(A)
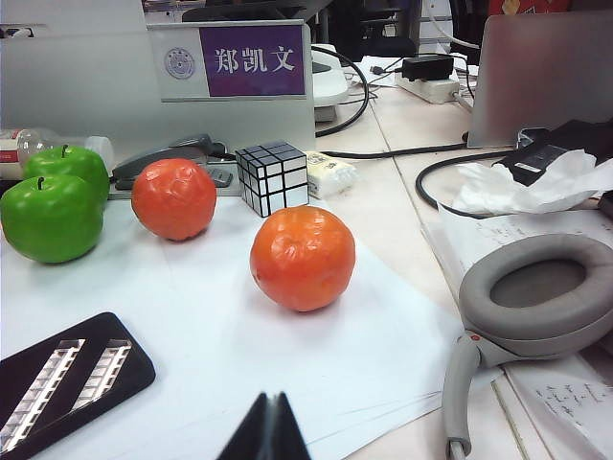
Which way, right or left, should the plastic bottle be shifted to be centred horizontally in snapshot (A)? Right
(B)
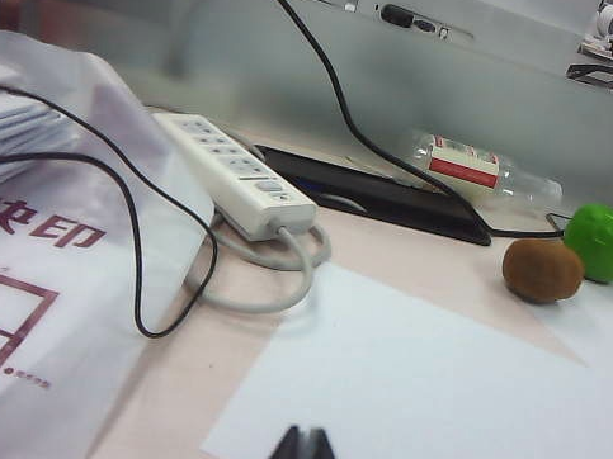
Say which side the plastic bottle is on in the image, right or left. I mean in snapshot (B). Right
